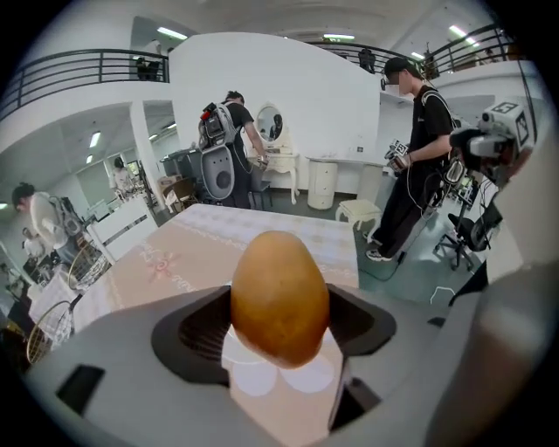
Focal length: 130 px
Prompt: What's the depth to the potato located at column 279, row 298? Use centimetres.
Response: 5.8 cm

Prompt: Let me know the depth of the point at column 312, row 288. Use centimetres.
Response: 6.5 cm

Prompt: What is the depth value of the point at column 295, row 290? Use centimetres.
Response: 6.1 cm

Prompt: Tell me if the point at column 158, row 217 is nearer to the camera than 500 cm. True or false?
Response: true

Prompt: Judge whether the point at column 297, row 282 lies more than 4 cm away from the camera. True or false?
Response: true

